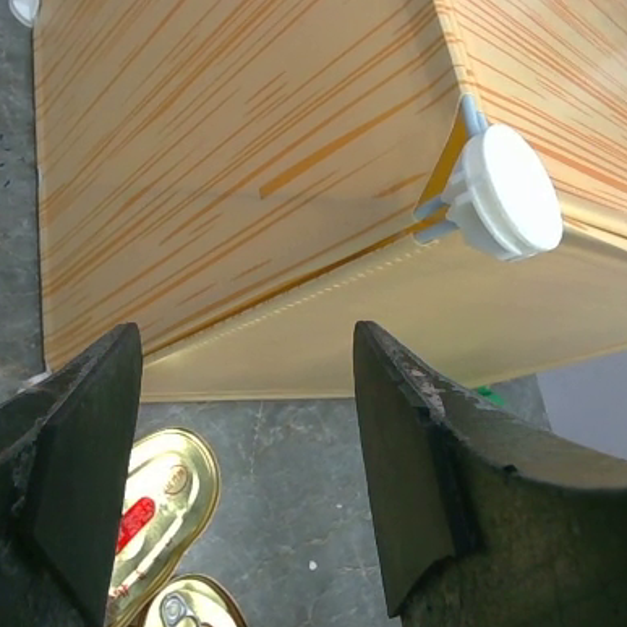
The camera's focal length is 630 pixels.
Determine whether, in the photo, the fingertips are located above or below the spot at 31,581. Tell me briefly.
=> The fingertips appear above the spot at 31,581 in the photo.
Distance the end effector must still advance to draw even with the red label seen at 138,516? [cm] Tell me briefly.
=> Looks like 3.1cm.
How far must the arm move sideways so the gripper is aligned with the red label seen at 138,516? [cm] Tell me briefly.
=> I'd say 6.2cm left.
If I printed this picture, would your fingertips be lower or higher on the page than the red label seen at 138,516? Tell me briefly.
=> In the picture, the fingertips appear higher than the red label seen at 138,516.
